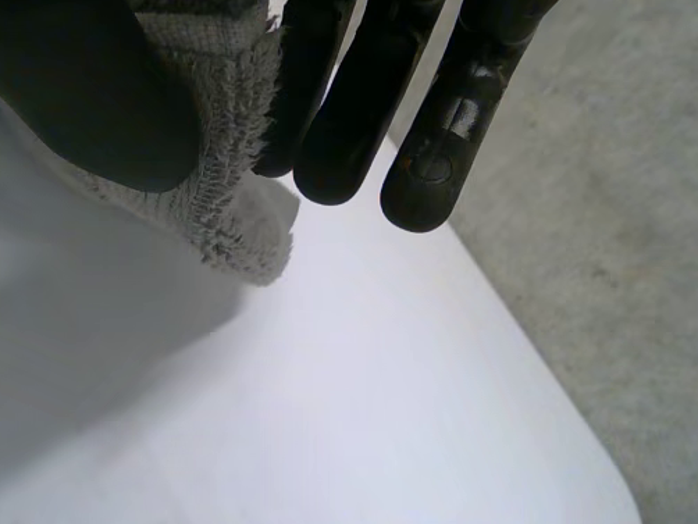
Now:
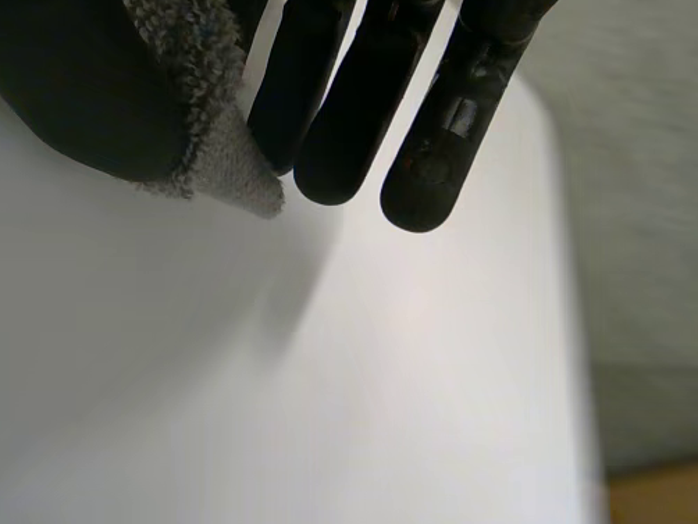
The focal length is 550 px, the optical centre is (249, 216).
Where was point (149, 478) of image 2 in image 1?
out of view
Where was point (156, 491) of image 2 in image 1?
out of view
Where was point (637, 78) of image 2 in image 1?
out of view
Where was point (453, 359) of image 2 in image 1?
out of view
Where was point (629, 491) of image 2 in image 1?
out of view
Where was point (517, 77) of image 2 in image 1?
[606, 456]
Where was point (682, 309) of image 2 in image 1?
out of view
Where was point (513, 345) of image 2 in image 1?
out of view
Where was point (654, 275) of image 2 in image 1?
out of view
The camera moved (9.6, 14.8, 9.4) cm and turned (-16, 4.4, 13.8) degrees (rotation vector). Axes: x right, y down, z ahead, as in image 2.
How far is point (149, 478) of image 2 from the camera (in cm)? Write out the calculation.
Match in image 1: out of view, so can't triangulate
Estimated depth ~ 14.3 cm
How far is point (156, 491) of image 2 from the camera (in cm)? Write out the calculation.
Match in image 1: out of view, so can't triangulate
Estimated depth ~ 14.3 cm
